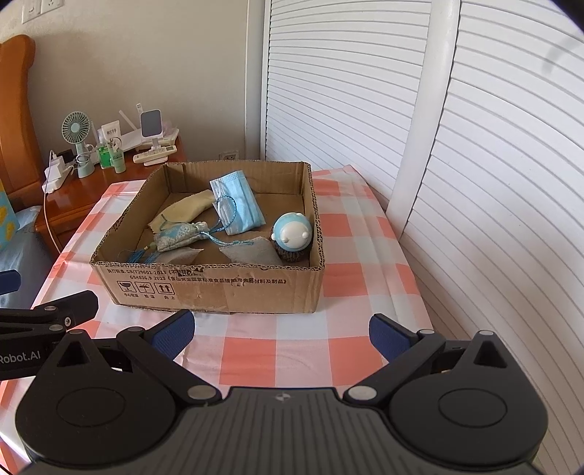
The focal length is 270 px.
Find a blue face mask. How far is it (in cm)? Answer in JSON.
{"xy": [232, 185], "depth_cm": 37.0}
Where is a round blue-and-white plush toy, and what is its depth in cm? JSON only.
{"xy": [292, 230], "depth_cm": 30.8}
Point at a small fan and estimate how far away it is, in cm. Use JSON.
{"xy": [76, 124], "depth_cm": 57.6}
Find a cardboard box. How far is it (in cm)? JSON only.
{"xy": [218, 286], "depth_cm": 26.4}
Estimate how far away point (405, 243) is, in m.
0.449
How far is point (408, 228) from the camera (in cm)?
43.4
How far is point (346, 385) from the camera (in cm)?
24.0
